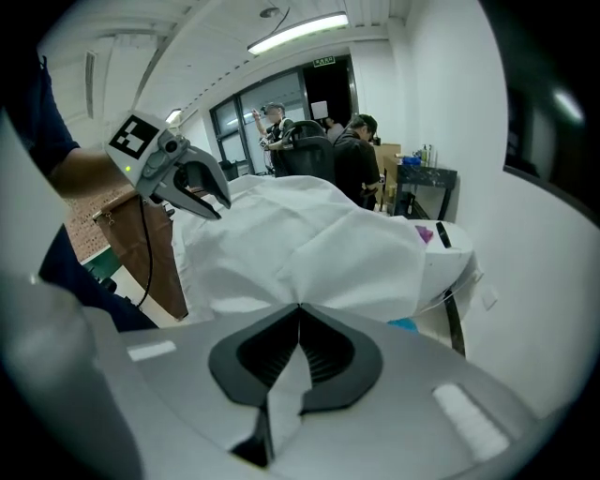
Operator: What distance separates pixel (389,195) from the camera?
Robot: 64.1 inches
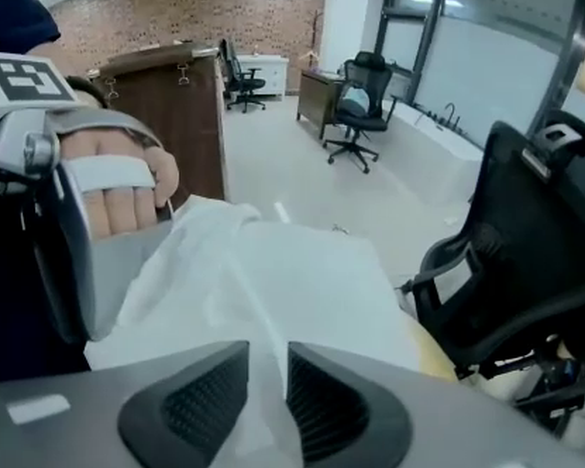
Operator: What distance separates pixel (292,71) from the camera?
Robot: 142.8 inches
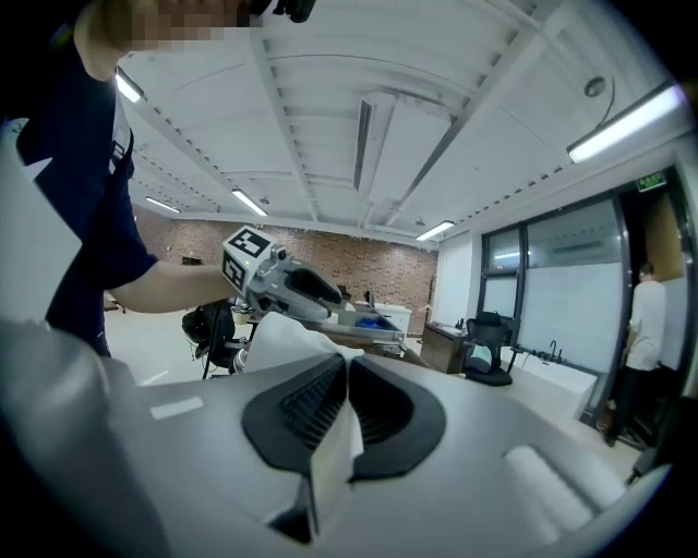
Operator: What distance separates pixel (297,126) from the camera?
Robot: 57.4 inches
